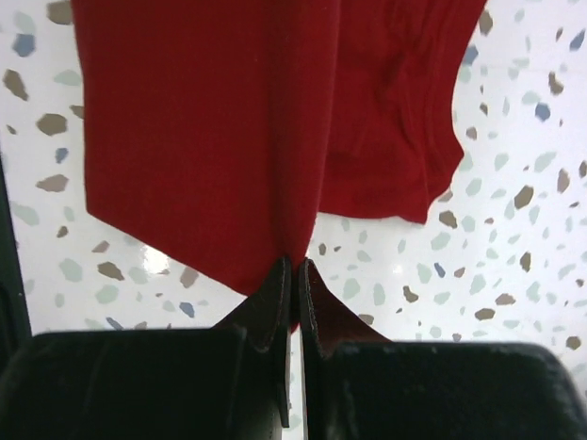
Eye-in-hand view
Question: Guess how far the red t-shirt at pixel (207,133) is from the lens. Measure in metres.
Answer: 0.239 metres

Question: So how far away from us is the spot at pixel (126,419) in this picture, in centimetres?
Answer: 3.0 centimetres

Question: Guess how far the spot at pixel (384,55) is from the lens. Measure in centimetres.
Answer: 25.8 centimetres

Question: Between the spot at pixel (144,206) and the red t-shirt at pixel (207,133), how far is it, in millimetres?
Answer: 69 millimetres

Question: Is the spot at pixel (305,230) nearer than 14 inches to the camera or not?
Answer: yes

